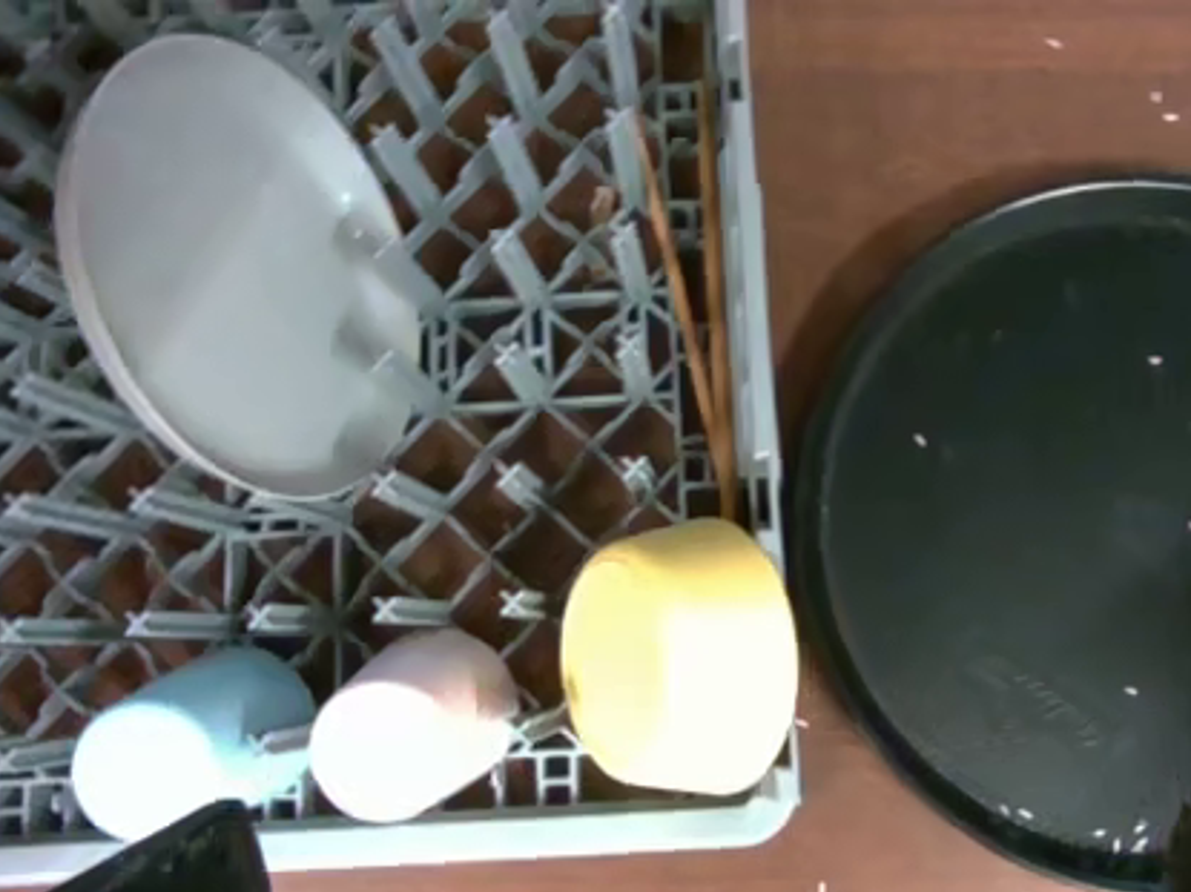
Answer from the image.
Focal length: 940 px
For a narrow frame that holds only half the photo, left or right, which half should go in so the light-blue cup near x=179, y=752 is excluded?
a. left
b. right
b
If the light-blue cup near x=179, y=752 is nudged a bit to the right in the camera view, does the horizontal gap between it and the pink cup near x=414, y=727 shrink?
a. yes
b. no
a
